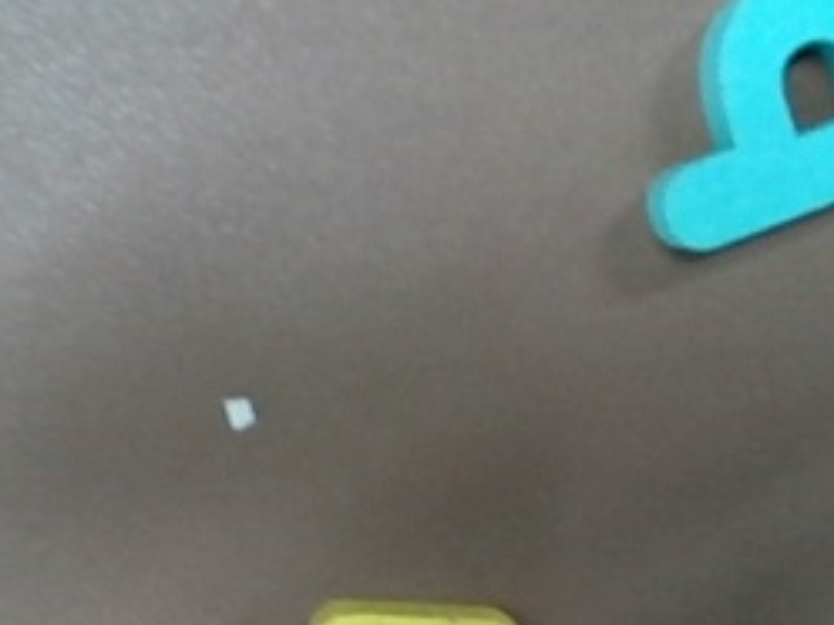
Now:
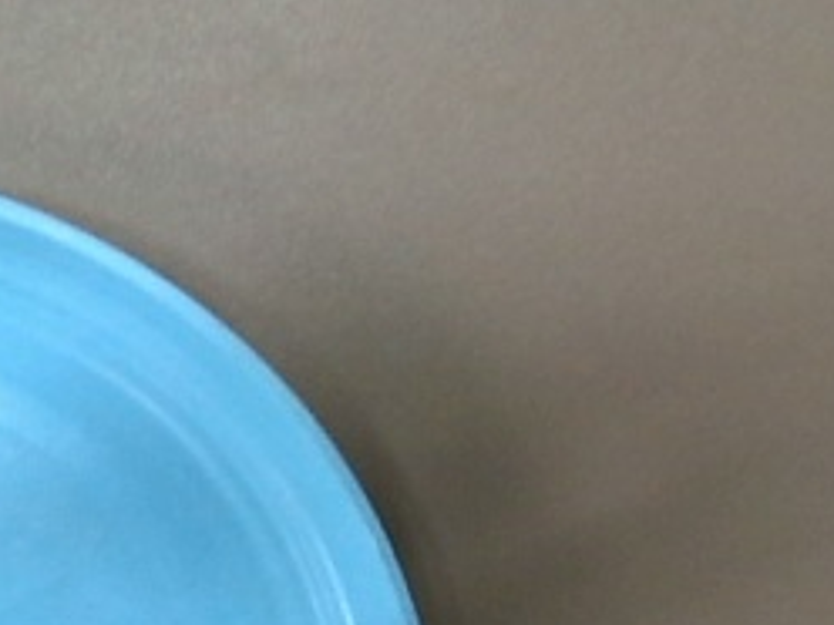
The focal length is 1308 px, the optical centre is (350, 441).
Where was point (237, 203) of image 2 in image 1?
out of view
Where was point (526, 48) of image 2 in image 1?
out of view
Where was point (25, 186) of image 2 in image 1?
out of view
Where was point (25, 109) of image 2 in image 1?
out of view
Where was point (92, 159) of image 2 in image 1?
out of view
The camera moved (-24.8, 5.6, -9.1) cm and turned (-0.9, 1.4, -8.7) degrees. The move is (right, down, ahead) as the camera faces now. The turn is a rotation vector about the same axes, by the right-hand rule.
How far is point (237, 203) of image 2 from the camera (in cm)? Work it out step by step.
Same point in image 1: out of view, so can't triangulate
Estimated depth ≈ 21.9 cm
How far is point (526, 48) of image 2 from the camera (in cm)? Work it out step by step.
Same point in image 1: out of view, so can't triangulate
Estimated depth ≈ 21.9 cm
